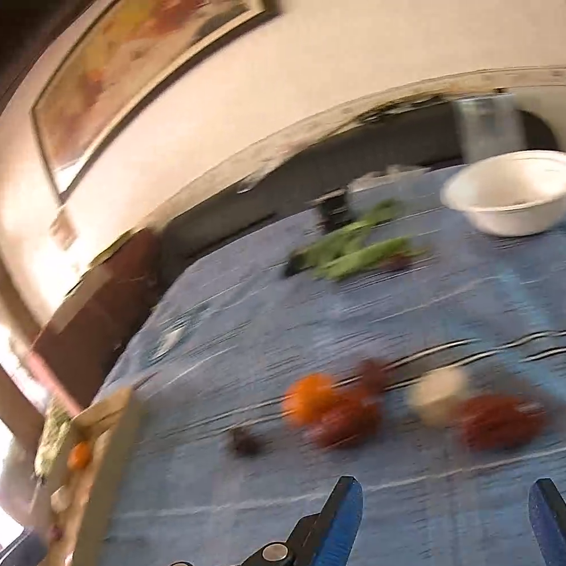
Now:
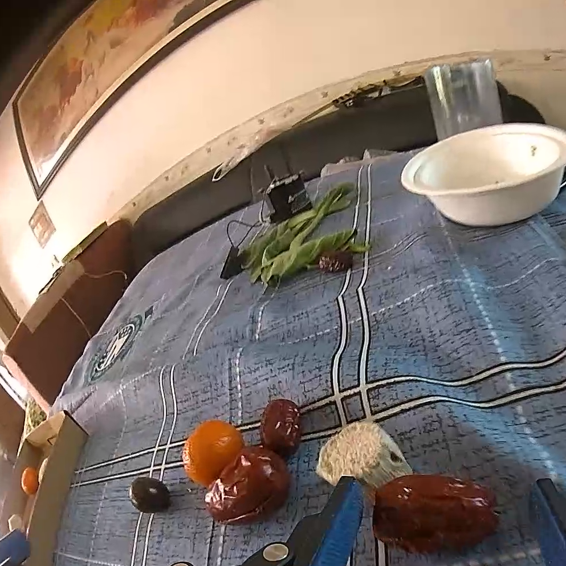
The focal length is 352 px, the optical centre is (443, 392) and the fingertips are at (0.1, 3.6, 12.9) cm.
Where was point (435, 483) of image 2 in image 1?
[499, 399]
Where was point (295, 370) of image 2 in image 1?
[378, 340]
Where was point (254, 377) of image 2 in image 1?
[339, 347]
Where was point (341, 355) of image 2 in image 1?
[415, 328]
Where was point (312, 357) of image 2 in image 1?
[390, 330]
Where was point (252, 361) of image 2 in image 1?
[335, 336]
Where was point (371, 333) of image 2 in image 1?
[436, 314]
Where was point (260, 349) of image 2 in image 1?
[340, 327]
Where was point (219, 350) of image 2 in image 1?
[300, 330]
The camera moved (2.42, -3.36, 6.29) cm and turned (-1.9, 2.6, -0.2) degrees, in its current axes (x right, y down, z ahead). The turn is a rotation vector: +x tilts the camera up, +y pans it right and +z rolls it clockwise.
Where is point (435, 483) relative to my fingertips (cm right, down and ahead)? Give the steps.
In image 1: (499, 399)
Lens distortion: small
With the camera's turn undone = (499, 399) rotated by (1.9, -2.6, 0.2) degrees = (483, 387)
Shift in y = 387 - 483 = -96 px
Pixels from centre = 387 - 392 = -5 px
Depth = (focal length * move down - pixels from centre * move ahead) / shift = (352 * (-3.36) - (-5) * 6.29) / (-96) = (-1182.72 - (-31.45)) / (-96) = -1151.27 / (-96) = 12.0 cm
Right of the camera = (x - centre x) * depth / focal length = (435 - 443) * 12.0 / 352 = -0.3 cm
Down from the camera = (y - centre y) * depth / focal length = (483 - 392) * 12.0 / 352 = 3.1 cm
From the fingertips = (right, down, depth) - fingertips = (-0.3, 3.1, 12.0) - (0.1, 3.6, 12.9) = (-0.4, -0.5, -0.9) cm
If I closed now, would that point be between the fingertips? yes
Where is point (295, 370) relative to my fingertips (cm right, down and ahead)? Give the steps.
In image 1: (378, 340)
Lens distortion: too large to triangulate
Estimated depth ≈ 18.1 cm
Right of the camera ≈ -8.1 cm
Down from the camera ≈ -1.2 cm
From the fingertips = (right, down, depth) - fingertips = (-8.1, -1.2, 18.1) - (0.1, 3.6, 12.9) = (-8.2, -4.8, 5.2) cm
If I closed now, would that point be between the fingertips? no
